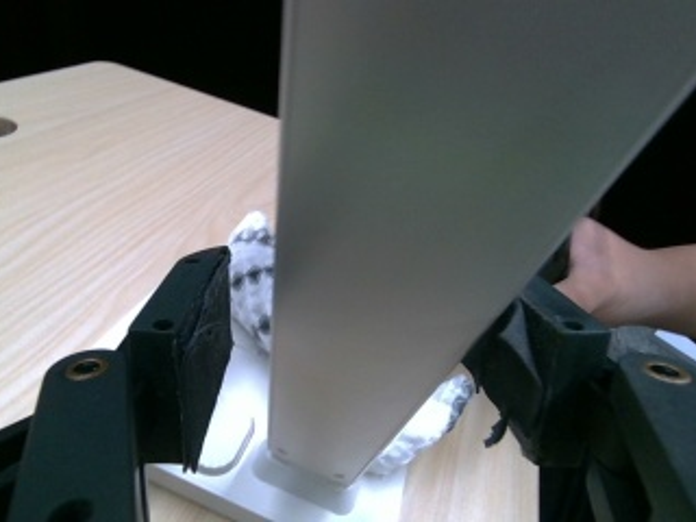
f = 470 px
How far apart, point to point, are the surface at <555, 368> and the surface at <542, 325>?
-> 0.3 inches
closest to cam between the surface at <555, 368> and the surface at <66, 190>?
[A] the surface at <66, 190>
[B] the surface at <555, 368>
-> [B]
Give the range difference of the surface at <616, 262> relative to the surface at <542, 325>.
[A] 7.7 inches
[B] 14.5 inches
[C] 4.0 inches
-> [A]
What's the z-distance of the surface at <294, 151> from the camera?
[A] 4.7 inches
[B] 0.7 inches
[C] 1.4 inches
[D] 2.5 inches
-> [D]
Not the pixel distance, the real one: how far is the surface at <294, 151> from the surface at <616, 262>?
[A] 16.9 inches
[B] 10.4 inches
-> [B]
depth from camera for the surface at <85, 375>
[A] 12.6 inches
[B] 2.6 inches
[C] 5.7 inches
-> [B]
